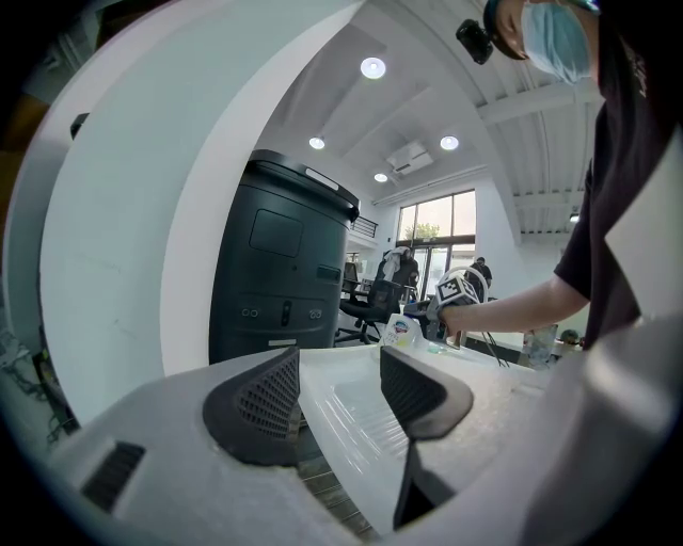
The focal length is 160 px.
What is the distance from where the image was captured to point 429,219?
217.23 inches

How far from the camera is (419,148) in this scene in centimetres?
402.7

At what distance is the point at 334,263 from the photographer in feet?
2.08

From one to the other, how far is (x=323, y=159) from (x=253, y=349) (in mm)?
6472

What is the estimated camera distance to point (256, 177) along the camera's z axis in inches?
16.61

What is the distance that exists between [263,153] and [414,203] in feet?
22.79

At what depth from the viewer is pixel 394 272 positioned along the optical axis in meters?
1.73

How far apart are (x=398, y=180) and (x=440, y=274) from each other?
4087mm

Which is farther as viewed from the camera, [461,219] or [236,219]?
[461,219]

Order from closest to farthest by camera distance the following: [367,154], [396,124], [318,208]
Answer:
1. [318,208]
2. [396,124]
3. [367,154]

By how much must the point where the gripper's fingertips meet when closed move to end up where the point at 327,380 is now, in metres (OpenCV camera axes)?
(-0.038, 0.174, 0.184)

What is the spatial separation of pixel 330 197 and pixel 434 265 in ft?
18.94

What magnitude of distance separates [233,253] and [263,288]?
135 mm

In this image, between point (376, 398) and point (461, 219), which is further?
point (461, 219)

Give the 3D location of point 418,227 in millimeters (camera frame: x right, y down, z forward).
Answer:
(3057, -1695, 5938)

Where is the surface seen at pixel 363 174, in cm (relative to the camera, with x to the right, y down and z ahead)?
(90.3, -402.5, 614.1)

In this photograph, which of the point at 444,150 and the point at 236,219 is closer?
the point at 236,219

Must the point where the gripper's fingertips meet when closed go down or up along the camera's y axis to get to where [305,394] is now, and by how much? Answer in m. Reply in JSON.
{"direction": "down", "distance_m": 0.164}

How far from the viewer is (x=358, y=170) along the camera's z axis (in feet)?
19.43

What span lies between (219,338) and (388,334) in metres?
0.52

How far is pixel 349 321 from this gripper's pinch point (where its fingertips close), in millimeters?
2078

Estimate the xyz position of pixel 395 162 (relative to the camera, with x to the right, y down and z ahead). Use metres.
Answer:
(1.902, -3.832, 4.954)

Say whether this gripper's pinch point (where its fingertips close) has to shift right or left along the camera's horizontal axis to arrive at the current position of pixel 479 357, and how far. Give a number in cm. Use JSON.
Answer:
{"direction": "right", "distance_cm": 54.5}

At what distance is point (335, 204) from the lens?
0.59 meters

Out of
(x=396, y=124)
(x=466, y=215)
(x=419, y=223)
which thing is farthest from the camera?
(x=419, y=223)

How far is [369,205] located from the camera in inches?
277.37

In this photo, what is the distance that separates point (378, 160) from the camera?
5172 millimetres
